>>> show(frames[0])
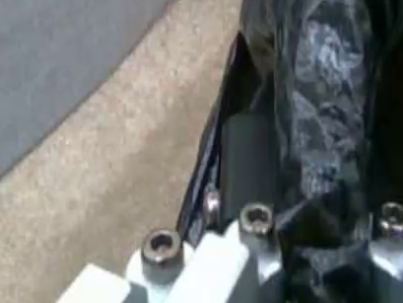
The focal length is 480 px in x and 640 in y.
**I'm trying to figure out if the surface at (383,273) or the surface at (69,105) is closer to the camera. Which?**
the surface at (383,273)

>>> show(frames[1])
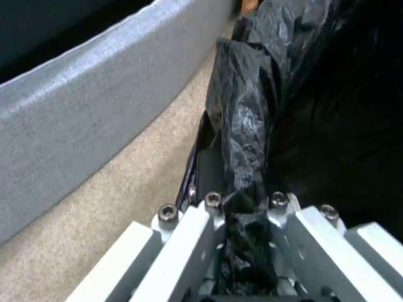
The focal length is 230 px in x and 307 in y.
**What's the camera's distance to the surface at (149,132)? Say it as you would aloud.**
twenty-one inches

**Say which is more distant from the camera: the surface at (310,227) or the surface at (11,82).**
the surface at (11,82)

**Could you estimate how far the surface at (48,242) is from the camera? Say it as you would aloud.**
sixteen inches

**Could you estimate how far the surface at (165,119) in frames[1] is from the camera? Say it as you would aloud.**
twenty-two inches

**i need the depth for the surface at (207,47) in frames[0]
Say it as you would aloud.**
twenty-four inches

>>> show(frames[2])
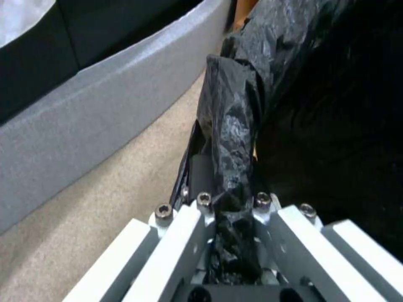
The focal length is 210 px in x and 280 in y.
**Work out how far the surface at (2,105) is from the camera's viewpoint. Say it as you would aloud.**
thirteen inches

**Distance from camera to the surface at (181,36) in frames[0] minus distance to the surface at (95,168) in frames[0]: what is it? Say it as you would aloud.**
four inches

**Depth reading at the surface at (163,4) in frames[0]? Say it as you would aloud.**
twenty-five inches

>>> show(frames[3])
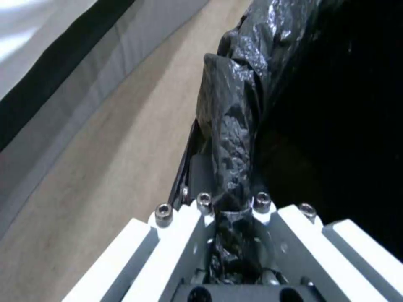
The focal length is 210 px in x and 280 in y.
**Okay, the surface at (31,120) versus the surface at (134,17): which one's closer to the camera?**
the surface at (31,120)

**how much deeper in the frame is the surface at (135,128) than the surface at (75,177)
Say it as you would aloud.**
three inches

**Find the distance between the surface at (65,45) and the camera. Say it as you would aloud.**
fourteen inches

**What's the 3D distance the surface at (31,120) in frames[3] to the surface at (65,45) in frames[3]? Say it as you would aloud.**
six inches

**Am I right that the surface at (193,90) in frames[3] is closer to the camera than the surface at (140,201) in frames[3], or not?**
no

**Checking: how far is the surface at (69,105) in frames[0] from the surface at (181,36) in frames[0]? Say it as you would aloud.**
six inches

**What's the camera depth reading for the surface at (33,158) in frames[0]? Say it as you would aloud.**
twenty-one inches

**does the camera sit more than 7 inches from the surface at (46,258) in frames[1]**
yes

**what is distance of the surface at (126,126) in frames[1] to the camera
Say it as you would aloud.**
nineteen inches

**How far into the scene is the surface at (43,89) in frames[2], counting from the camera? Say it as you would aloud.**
fifteen inches

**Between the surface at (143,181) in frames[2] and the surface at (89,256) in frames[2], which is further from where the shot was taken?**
the surface at (143,181) in frames[2]

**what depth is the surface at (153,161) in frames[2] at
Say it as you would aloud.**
twenty-two inches

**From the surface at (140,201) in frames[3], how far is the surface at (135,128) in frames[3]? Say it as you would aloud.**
seven inches

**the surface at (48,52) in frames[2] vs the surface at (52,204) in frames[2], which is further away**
the surface at (52,204) in frames[2]

